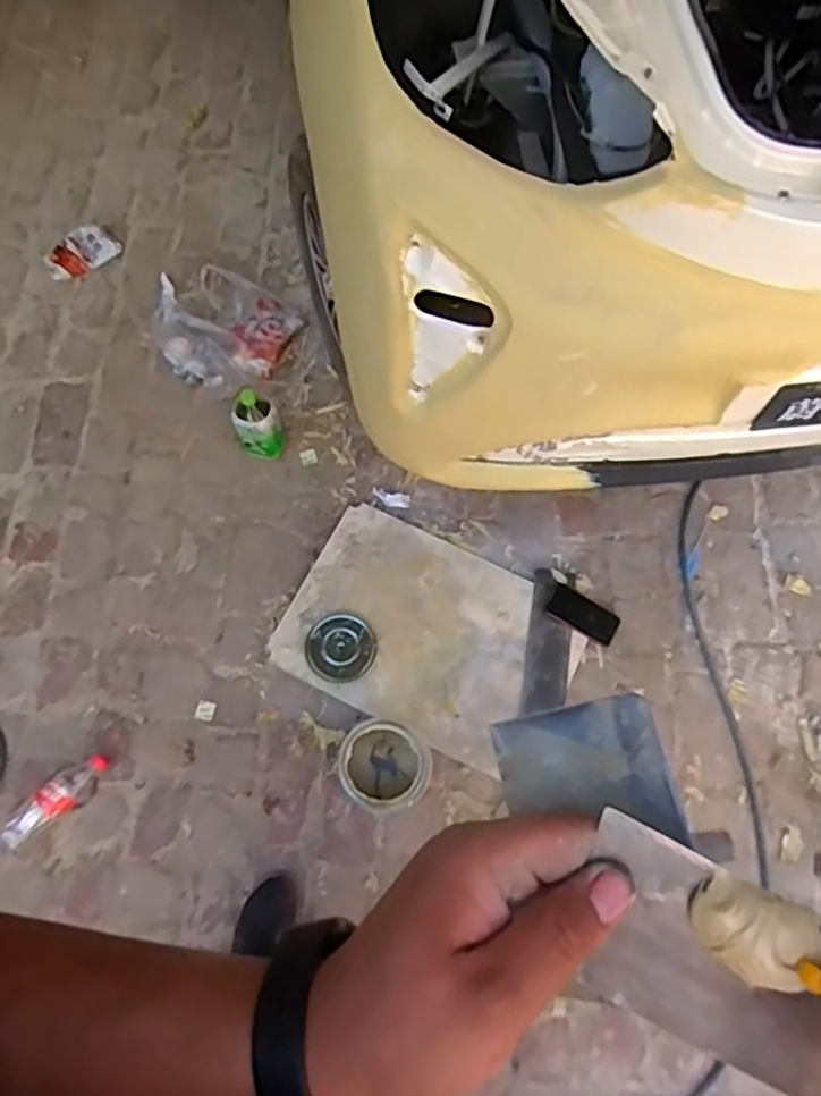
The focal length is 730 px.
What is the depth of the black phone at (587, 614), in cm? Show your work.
Opposite edges: (549, 595), (615, 634)
True size parallel to the image plane ≈ 16.2 cm
Size in pixels = √((615 - 549)² + (634 - 595)²) = 77 px
Depth = focal length × true size / size in pixels = 730 × 16.2 / 77 = 153.6 cm
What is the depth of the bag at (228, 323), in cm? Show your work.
Opposite edges: (159, 275), (283, 354)
True size parallel to the image plane ≈ 35.1 cm
Size in pixels = √((283 - 159)² + (354 - 275)²) = 147 px
Depth = focal length × true size / size in pixels = 730 × 35.1 / 147 = 174.3 cm
